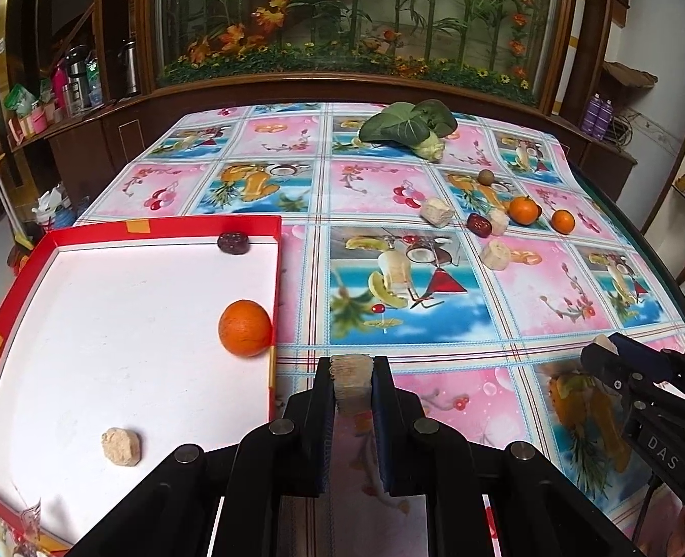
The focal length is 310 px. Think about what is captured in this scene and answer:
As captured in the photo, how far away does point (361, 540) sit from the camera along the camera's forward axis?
11.5cm

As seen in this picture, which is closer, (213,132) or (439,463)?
(439,463)

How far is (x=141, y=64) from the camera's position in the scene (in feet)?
2.974

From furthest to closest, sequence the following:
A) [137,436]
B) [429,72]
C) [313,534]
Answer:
[429,72] > [137,436] > [313,534]

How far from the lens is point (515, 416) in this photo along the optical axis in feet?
0.538

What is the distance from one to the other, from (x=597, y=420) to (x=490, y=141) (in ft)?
1.581

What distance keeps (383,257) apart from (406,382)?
114mm

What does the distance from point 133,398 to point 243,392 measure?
0.244ft

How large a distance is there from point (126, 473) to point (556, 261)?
407 millimetres

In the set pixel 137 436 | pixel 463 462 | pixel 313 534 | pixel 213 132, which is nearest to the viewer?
pixel 463 462

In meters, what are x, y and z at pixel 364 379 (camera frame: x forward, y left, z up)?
(0.111, -0.008, -0.037)

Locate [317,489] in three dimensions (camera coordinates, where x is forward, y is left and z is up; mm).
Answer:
(65, 7, -52)

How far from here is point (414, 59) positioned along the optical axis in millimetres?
1041

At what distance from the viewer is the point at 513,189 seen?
1.275 ft

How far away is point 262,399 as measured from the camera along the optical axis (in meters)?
0.169

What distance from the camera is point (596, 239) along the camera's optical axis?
0.323m

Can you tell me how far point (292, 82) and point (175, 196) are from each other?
0.972m

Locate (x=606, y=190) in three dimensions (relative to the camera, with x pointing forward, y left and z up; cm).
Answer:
(115.6, -137.8, 47.4)

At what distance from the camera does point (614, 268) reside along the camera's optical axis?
0.283 metres

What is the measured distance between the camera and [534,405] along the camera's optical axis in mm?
169

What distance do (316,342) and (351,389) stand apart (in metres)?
0.093

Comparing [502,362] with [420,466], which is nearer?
[420,466]
